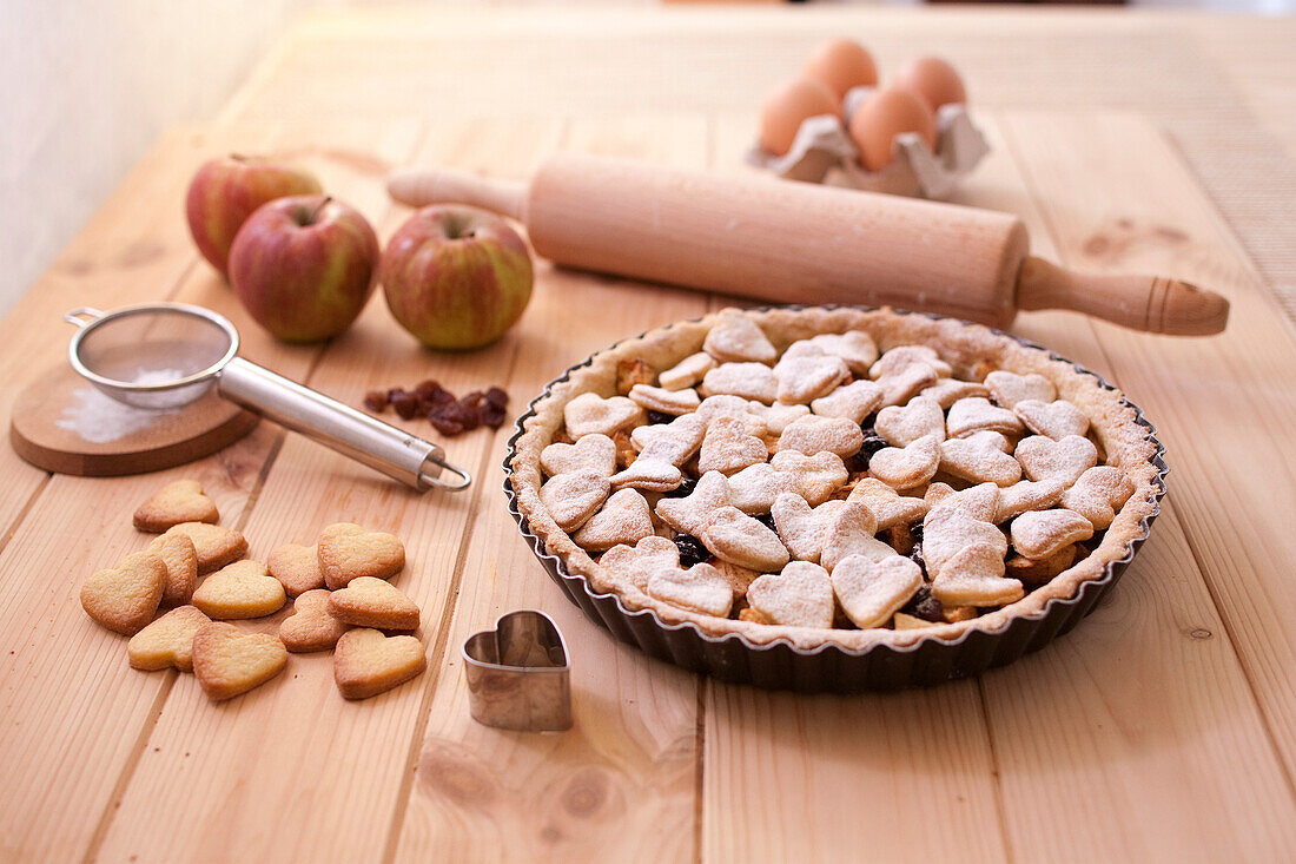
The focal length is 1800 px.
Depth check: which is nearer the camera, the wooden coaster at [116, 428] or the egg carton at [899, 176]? wooden coaster
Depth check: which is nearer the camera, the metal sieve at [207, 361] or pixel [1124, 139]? metal sieve at [207, 361]
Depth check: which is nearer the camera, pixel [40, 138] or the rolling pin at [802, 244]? rolling pin at [802, 244]
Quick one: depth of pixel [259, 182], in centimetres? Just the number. 87.8
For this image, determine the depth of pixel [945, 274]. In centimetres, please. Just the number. 82.5
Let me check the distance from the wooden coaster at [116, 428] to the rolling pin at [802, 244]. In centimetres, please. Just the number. 32.5
